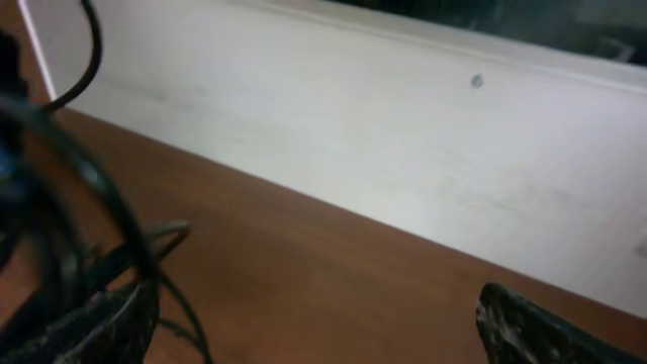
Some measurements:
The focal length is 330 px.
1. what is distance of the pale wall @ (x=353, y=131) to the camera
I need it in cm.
approximately 63.3 cm
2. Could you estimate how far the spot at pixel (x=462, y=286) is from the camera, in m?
approximately 0.603 m
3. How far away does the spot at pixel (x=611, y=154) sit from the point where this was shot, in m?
approximately 0.492 m
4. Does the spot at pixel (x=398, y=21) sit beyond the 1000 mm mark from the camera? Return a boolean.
false
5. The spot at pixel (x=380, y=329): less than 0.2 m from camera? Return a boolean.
false
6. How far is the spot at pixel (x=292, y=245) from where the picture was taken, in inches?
approximately 24.6 in
